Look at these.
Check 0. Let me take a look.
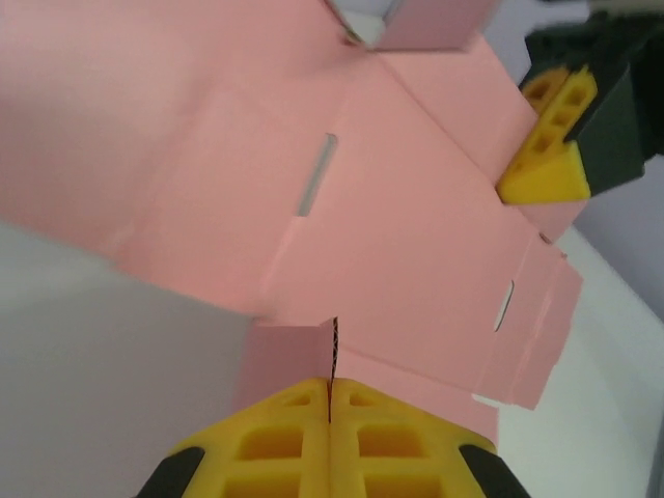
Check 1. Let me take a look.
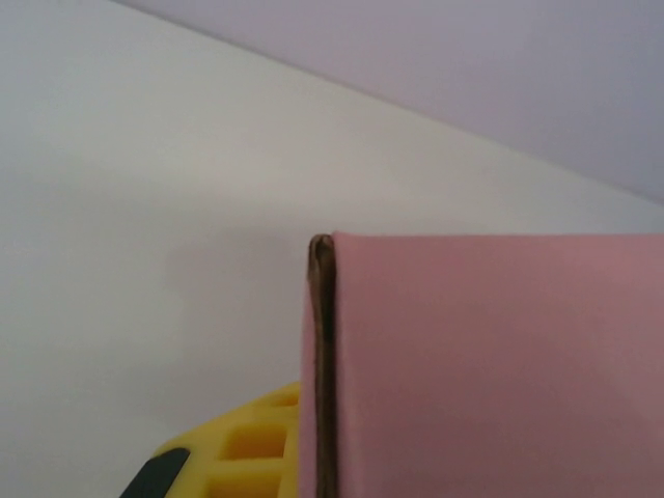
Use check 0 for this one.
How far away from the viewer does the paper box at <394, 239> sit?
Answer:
about 173 mm
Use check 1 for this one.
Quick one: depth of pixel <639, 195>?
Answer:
about 613 mm
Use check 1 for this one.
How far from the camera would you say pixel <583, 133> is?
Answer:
about 514 mm
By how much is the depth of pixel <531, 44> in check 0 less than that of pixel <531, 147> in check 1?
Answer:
321 mm
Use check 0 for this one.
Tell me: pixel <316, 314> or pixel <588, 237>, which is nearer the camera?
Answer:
pixel <316, 314>
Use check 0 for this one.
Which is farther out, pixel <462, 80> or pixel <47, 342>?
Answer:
pixel <47, 342>
